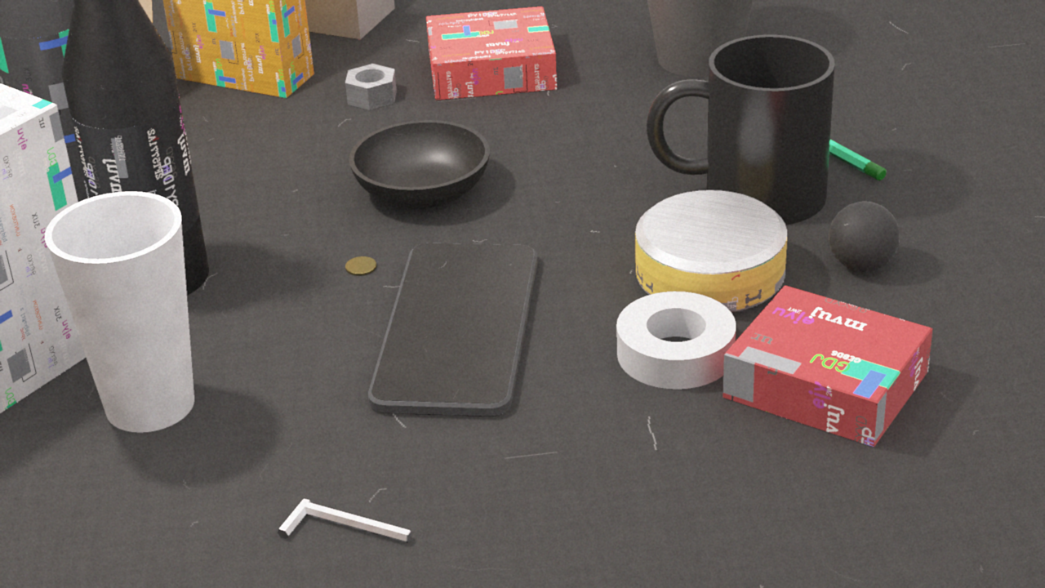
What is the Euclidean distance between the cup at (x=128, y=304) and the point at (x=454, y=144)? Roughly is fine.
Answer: ~0.32 m
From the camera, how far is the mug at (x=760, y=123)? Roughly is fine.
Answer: ~1.01 m
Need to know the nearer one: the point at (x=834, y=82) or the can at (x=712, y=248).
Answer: the can at (x=712, y=248)
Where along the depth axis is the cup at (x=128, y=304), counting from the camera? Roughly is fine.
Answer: ~0.85 m
